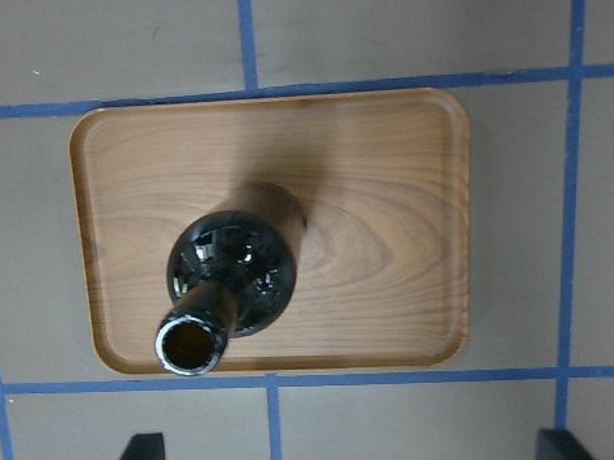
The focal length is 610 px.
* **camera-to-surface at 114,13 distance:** 45.8 cm
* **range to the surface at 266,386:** 51.9 cm
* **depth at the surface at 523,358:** 50.3 cm
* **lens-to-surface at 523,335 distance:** 49.8 cm
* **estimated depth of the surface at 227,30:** 45.7 cm
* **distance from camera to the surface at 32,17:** 46.2 cm
